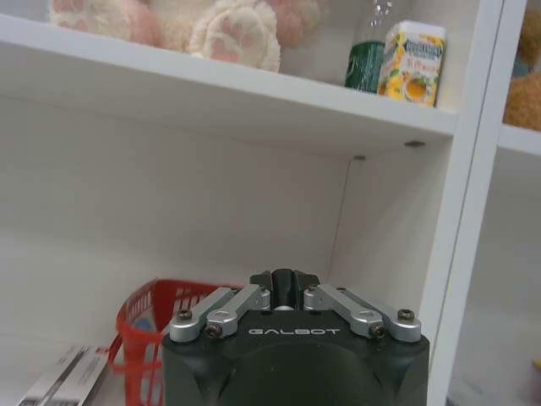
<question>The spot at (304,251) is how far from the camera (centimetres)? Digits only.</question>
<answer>49.0</answer>
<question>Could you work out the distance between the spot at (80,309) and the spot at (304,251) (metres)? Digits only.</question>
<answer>0.330</answer>
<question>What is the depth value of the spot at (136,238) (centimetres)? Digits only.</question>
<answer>46.7</answer>
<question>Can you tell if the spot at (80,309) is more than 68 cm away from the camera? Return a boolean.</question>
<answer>False</answer>
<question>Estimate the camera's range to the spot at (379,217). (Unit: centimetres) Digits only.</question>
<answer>35.8</answer>
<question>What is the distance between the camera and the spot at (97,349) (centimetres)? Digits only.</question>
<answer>41.9</answer>
